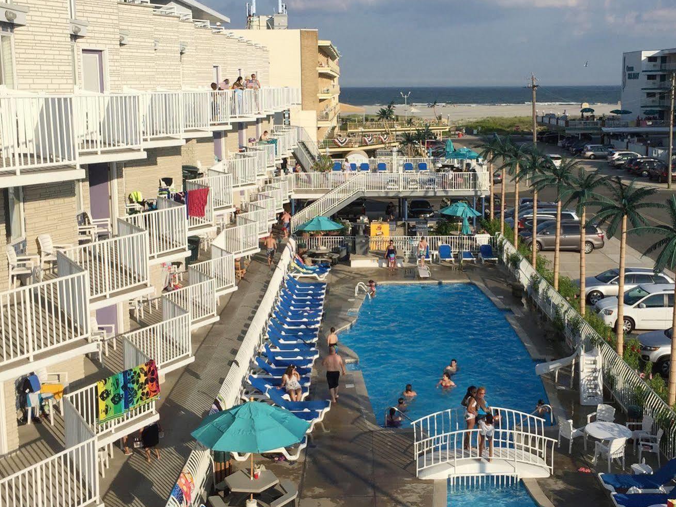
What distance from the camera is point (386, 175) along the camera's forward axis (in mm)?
37415

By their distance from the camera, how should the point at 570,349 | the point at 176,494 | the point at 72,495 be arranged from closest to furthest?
the point at 72,495
the point at 176,494
the point at 570,349

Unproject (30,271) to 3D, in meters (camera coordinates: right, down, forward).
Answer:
(-4.58, 0.25, 12.34)

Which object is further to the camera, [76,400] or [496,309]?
[496,309]

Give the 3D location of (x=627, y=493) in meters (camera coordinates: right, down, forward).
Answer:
(5.13, 4.25, 14.28)

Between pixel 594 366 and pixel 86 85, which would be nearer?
pixel 86 85

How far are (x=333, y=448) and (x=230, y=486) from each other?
3222 millimetres

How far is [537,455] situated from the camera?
53.1 feet

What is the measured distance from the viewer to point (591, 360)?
19.4m

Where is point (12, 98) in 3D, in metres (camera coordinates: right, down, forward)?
(-4.11, -1.97, 10.36)

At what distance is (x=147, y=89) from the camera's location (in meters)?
18.8

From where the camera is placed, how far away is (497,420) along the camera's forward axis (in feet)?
56.3

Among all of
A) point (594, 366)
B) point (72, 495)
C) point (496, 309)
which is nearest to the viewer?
point (72, 495)

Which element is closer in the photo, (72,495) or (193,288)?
(72,495)

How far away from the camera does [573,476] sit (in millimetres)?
15842

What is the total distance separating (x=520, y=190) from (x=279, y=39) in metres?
19.9

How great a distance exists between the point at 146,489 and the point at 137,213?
228 inches

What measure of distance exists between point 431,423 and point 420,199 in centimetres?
2719

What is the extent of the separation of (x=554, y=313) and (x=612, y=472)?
32.1ft

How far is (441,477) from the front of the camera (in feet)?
51.8

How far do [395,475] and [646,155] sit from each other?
6154cm

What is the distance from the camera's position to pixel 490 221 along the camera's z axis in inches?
1503

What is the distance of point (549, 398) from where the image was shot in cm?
2000
